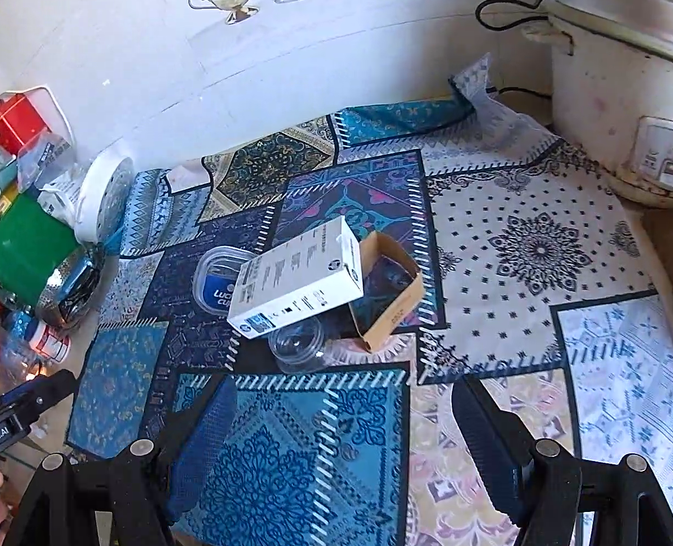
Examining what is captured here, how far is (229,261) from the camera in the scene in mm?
322

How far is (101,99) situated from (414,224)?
59.5 centimetres

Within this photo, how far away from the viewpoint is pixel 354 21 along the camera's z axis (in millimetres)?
366

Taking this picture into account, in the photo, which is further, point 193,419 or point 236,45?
point 236,45

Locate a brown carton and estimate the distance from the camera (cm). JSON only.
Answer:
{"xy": [395, 308], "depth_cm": 27.2}

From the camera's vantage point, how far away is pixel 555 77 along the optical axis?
0.286 m

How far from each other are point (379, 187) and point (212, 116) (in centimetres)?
31.8

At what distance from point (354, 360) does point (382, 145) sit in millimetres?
329

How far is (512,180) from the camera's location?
0.354 metres

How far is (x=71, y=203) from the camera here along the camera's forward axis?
1.516 ft

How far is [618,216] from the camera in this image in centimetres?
26.7

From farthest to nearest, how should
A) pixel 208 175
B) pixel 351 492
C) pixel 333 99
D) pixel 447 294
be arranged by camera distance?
1. pixel 208 175
2. pixel 333 99
3. pixel 447 294
4. pixel 351 492

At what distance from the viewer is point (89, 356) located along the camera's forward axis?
1.397 ft

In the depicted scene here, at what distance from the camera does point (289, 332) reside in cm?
28.2

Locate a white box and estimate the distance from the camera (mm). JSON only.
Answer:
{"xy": [297, 282], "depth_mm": 254}

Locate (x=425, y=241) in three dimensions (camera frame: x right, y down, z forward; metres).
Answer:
(0.091, -0.033, 0.341)

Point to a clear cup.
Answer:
[297,345]

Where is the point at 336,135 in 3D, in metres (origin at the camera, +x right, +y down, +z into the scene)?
(-0.001, -0.216, 0.501)

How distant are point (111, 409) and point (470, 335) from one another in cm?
43.6

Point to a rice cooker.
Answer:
(637, 73)

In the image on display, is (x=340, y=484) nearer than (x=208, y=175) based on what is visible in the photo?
Yes
